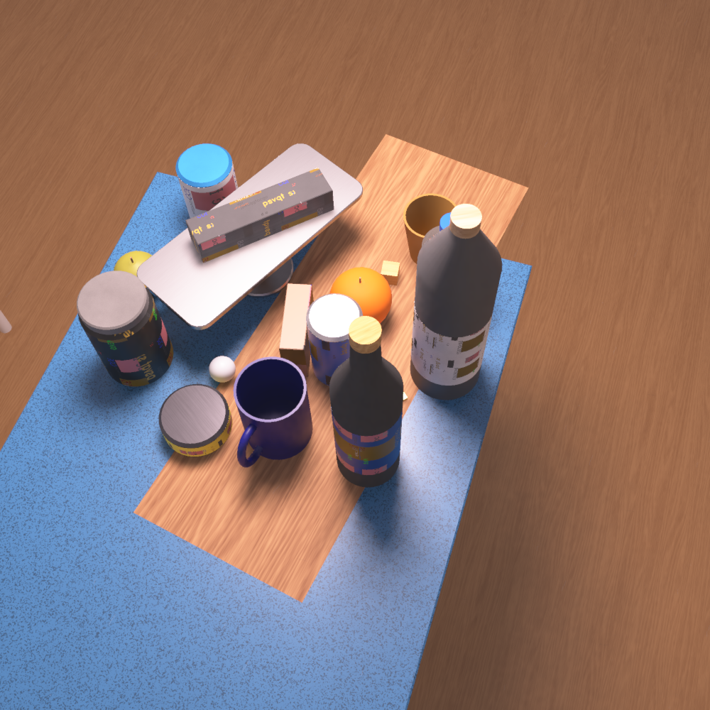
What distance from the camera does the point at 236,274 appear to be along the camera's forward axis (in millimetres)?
1082

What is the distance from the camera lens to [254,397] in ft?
3.494

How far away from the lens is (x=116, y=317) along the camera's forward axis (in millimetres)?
998

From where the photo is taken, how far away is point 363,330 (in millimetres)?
798

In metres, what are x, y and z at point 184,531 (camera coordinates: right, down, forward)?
(-0.198, 0.204, 1.022)

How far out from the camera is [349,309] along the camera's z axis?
102.0 centimetres

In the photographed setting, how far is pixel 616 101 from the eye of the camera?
245.8cm

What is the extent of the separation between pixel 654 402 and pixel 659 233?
485 millimetres

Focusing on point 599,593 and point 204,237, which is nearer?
point 204,237

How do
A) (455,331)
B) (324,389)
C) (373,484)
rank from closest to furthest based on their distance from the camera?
1. (455,331)
2. (373,484)
3. (324,389)

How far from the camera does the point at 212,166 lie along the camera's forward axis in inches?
45.08

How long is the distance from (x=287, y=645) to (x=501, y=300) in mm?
515

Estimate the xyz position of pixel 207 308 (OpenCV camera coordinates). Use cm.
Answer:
(-17.7, -5.6, 105.9)

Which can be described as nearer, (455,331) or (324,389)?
(455,331)

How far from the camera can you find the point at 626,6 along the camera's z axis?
2643 millimetres

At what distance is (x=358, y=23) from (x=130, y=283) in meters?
1.873

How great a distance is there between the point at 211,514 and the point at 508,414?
1.100 meters
